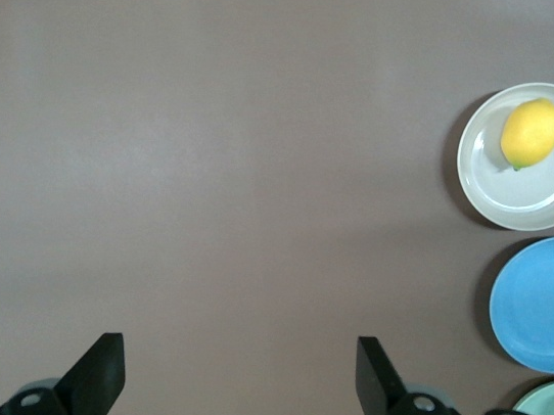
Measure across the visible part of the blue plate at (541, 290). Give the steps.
Physical size ~ 18.7 cm
Opposite edges: (539, 241), (539, 370)
Size in pixels = 370 - 241 = 129 px
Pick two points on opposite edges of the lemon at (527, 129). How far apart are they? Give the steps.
Physical size ~ 6.8 cm
Opposite edges: (511, 113), (550, 152)
Size in pixels = sqrt((550 - 511)**2 + (152 - 113)**2) = 55 px
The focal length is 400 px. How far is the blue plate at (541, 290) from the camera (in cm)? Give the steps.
Depth = focal length * physical size / size in pixels = 400 * 18.7 / 129 = 58.0 cm
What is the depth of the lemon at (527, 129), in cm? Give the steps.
Depth = focal length * physical size / size in pixels = 400 * 6.8 / 55 = 49.5 cm
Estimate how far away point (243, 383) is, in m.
0.60
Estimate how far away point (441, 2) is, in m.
0.54
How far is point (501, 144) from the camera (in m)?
0.53
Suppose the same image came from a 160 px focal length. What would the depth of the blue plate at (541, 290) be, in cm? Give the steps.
Depth = focal length * physical size / size in pixels = 160 * 18.7 / 129 = 23.2 cm
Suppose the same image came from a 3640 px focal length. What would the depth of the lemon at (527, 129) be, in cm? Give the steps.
Depth = focal length * physical size / size in pixels = 3640 * 6.8 / 55 = 450.0 cm
